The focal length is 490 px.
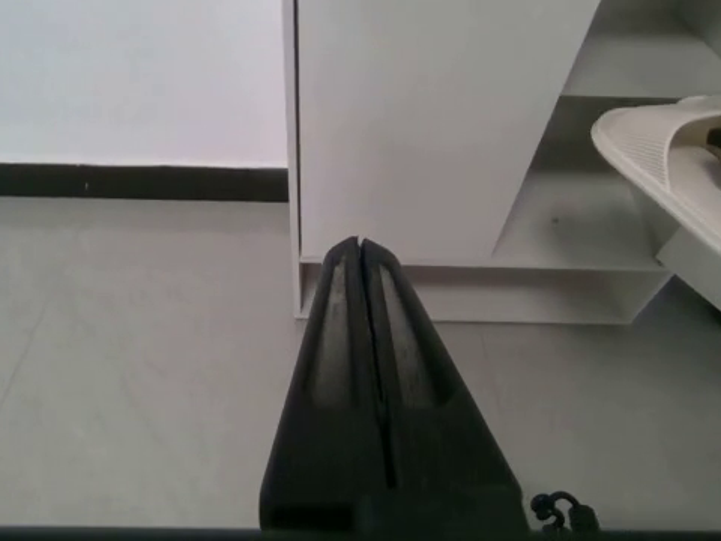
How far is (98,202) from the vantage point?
35.09 inches

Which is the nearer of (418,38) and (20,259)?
(418,38)

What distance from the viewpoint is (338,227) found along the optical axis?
633 millimetres

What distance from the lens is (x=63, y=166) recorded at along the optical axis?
0.838 meters

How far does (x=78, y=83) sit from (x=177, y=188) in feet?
0.779

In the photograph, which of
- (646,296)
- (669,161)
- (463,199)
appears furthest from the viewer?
(646,296)

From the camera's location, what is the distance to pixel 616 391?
0.768 metres

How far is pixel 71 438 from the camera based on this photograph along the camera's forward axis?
62.5 centimetres

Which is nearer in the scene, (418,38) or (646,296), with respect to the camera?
(418,38)

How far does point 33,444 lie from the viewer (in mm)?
613

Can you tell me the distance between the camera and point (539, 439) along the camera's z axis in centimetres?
70.6

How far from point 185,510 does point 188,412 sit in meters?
0.131

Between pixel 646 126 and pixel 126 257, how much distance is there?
77.1 cm

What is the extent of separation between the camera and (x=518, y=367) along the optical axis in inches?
30.72

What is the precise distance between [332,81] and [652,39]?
0.444 meters

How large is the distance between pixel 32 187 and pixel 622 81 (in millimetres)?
966

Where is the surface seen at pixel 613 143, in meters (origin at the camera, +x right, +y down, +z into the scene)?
(0.228, -0.115, 0.460)

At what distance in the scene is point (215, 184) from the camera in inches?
35.23

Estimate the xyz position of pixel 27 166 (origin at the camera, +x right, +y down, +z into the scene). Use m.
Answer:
(-0.608, -0.191, 0.831)

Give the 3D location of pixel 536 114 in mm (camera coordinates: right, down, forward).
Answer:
(183, -164, 527)

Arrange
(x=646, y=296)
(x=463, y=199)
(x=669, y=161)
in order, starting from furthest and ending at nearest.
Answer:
(x=646, y=296) → (x=463, y=199) → (x=669, y=161)

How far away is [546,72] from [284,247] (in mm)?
510

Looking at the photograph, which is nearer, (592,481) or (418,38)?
(418,38)
